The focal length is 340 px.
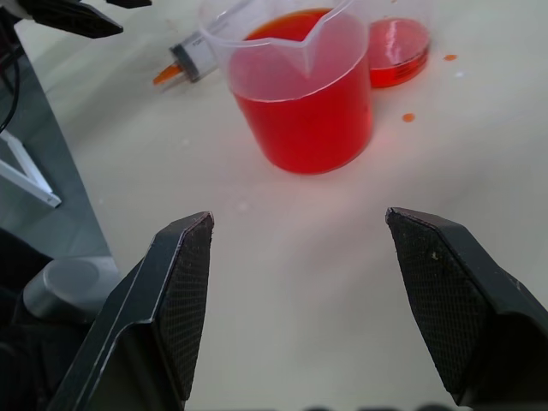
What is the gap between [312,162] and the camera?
8.78 inches

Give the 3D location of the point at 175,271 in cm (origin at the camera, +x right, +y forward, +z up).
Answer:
(-1.9, 6.7, -1.3)

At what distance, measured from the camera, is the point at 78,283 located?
1.354 ft

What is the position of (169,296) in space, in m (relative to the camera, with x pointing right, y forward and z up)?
(-0.019, 0.063, -0.017)

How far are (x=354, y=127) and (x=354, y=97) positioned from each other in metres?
0.020

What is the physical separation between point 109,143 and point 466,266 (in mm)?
325

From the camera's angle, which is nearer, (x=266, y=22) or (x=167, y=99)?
(x=266, y=22)

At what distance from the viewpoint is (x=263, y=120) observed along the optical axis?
0.210 m

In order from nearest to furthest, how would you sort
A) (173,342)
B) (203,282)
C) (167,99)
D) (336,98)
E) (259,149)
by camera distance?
(173,342), (203,282), (336,98), (259,149), (167,99)

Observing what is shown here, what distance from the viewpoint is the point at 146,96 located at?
0.341 meters

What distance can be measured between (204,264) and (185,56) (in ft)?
0.939

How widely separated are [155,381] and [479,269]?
6.5cm

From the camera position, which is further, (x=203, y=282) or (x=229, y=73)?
(x=229, y=73)

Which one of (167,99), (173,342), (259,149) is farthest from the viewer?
(167,99)

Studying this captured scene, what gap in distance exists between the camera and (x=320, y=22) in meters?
0.167

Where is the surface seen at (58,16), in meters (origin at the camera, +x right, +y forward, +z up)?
(-0.183, 0.287, 0.165)

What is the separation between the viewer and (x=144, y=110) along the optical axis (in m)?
0.329

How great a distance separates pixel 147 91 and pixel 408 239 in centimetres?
33.0

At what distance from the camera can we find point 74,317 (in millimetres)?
405

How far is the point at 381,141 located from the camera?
228mm

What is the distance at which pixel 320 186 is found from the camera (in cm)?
22.1

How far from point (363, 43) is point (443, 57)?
100mm

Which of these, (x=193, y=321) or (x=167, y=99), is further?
(x=167, y=99)
